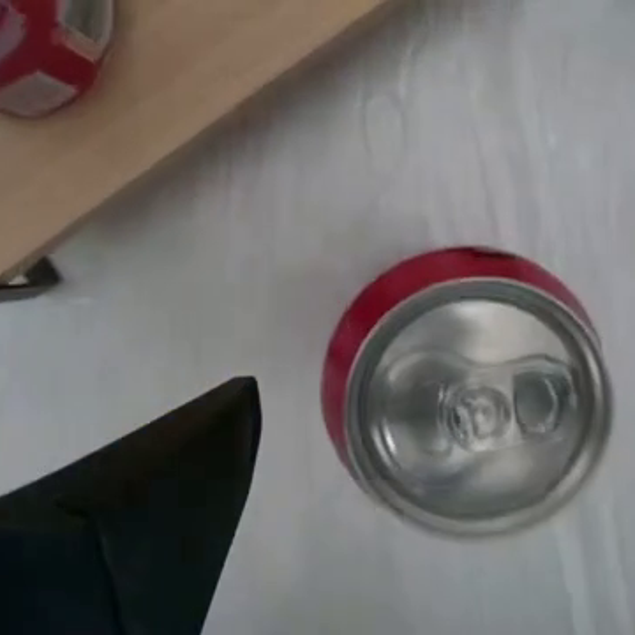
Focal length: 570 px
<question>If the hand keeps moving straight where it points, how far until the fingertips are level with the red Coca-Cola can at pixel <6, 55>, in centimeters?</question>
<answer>4.6 cm.</answer>
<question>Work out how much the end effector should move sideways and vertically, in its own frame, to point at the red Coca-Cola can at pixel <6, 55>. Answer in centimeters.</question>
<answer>10.0 cm to the left, then 6.6 cm up.</answer>
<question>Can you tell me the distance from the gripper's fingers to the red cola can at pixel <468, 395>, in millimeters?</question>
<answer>5 mm.</answer>
